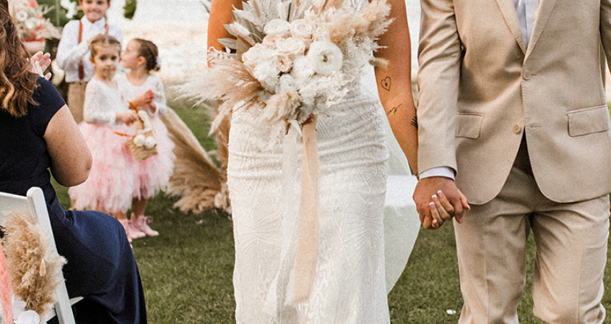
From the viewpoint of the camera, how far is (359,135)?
10.8 feet

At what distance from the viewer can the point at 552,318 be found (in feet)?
10.8

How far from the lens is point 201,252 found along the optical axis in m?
6.84

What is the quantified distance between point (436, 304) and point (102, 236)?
2.19m

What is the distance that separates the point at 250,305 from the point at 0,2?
5.28 ft

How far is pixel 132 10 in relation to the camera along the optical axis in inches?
464

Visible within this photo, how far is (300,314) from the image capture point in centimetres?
319

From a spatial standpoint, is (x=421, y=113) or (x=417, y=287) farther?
(x=417, y=287)

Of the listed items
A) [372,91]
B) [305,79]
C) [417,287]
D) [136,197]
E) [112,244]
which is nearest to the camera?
[305,79]

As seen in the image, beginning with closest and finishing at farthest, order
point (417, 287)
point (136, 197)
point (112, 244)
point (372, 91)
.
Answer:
1. point (372, 91)
2. point (112, 244)
3. point (417, 287)
4. point (136, 197)

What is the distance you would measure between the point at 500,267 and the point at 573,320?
0.31m

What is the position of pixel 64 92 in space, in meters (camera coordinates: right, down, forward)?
(-2.66, -0.79, 10.86)

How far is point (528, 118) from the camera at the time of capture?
3.23 m

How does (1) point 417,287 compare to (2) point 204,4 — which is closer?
(1) point 417,287

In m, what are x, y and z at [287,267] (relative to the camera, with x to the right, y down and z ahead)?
(-0.06, 0.36, 3.25)

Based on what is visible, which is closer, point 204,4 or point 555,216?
point 555,216

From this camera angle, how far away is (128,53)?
7.59 metres

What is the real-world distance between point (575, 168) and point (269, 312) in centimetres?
117

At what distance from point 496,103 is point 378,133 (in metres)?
0.43

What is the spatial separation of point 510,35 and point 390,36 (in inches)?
16.7

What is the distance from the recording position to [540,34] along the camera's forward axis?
3.16 m

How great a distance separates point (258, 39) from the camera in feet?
10.0

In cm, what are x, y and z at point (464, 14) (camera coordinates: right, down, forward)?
(56, -52, 327)
